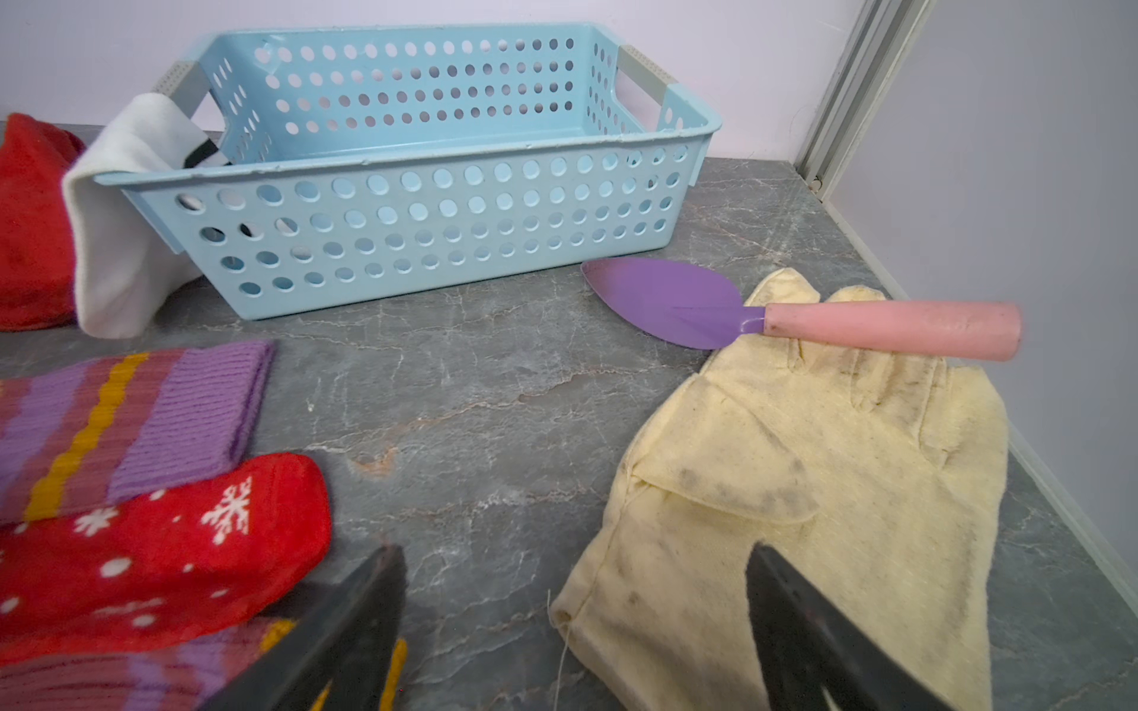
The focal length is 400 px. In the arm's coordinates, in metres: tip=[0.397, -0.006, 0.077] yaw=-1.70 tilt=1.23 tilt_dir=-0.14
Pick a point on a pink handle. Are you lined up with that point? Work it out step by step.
Pink handle: at (862, 327)
Spot straight below the gripper: (568, 623)
Offset right in the image ~ 0.146 m
Offset up in the image ~ 0.117 m
Image right, in the arm's axes = (cos(yaw), sin(yaw)) = (cos(-1.70), sin(-1.70)) = (-0.129, -0.992)
Image up, in the arm's axes = (-sin(yaw), cos(yaw)) = (0.992, -0.129)
Move = offset right * image right + offset up * image up = 0.146 * (-0.129, -0.992) + 0.117 * (0.992, -0.129) = (0.097, -0.160) m
Goal = tip + move = (0.397, -0.006) + (0.097, -0.160) = (0.494, -0.166) m
Distance to move = sqrt(0.097**2 + (-0.160)**2) = 0.187 m
Lined up (within 0.02 m)? 0.187 >= 0.02, so no
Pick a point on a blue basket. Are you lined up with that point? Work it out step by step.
Blue basket: at (401, 215)
Spot straight below the gripper: (568, 623)
Offset right in the image ~ -0.088 m
Offset up in the image ~ 0.154 m
Image right, in the arm's axes = (cos(yaw), sin(yaw)) = (cos(-1.70), sin(-1.70)) = (-0.129, -0.992)
Image up, in the arm's axes = (-sin(yaw), cos(yaw)) = (0.992, -0.129)
Move = offset right * image right + offset up * image up = -0.088 * (-0.129, -0.992) + 0.154 * (0.992, -0.129) = (0.164, 0.067) m
Goal = tip + move = (0.397, -0.006) + (0.164, 0.067) = (0.561, 0.061) m
Distance to move = sqrt(0.164**2 + 0.067**2) = 0.177 m
Lined up (within 0.02 m)? 0.177 >= 0.02, so no
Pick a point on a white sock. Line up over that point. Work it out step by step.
White sock: at (124, 215)
Spot straight below the gripper: (568, 623)
Offset right in the image ~ -0.194 m
Offset up in the image ~ 0.125 m
Image right, in the arm's axes = (cos(yaw), sin(yaw)) = (cos(-1.70), sin(-1.70)) = (-0.129, -0.992)
Image up, in the arm's axes = (-sin(yaw), cos(yaw)) = (0.992, -0.129)
Move = offset right * image right + offset up * image up = -0.194 * (-0.129, -0.992) + 0.125 * (0.992, -0.129) = (0.149, 0.176) m
Goal = tip + move = (0.397, -0.006) + (0.149, 0.176) = (0.546, 0.170) m
Distance to move = sqrt(0.149**2 + 0.176**2) = 0.231 m
Lined up before moving (within 0.02 m)? 0.231 >= 0.02, so no
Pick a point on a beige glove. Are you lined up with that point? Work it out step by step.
Beige glove: at (801, 493)
Spot straight below the gripper: (568, 623)
Offset right in the image ~ 0.095 m
Offset up in the image ~ 0.044 m
Image right, in the arm's axes = (cos(yaw), sin(yaw)) = (cos(-1.70), sin(-1.70)) = (-0.129, -0.992)
Image up, in the arm's axes = (-sin(yaw), cos(yaw)) = (0.992, -0.129)
Move = offset right * image right + offset up * image up = 0.095 * (-0.129, -0.992) + 0.044 * (0.992, -0.129) = (0.031, -0.100) m
Goal = tip + move = (0.397, -0.006) + (0.031, -0.100) = (0.428, -0.106) m
Distance to move = sqrt(0.031**2 + (-0.100)**2) = 0.105 m
Lined up (within 0.02 m)? 0.105 >= 0.02, so no
